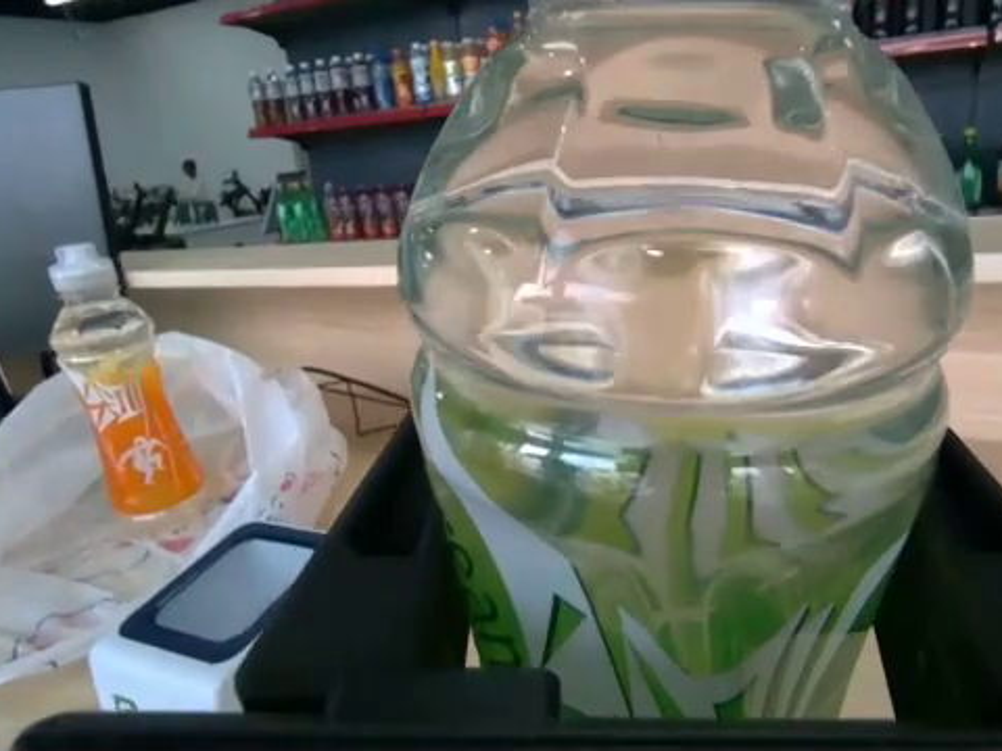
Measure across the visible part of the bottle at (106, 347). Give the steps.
Real size ≈ 21.6 cm
Opposite edges: (69, 248), (168, 511)
Size in pixels = √((168 - 69)² + (511 - 248)²) = 281 px
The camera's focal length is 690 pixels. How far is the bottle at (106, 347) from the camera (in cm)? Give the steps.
Depth = focal length × real size / size in pixels = 690 × 21.6 / 281 = 53.0 cm
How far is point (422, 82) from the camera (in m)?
1.945
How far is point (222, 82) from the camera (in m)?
2.962
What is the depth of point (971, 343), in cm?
49.5
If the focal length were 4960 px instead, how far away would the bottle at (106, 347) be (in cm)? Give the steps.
Depth = focal length × real size / size in pixels = 4960 × 21.6 / 281 = 381.3 cm
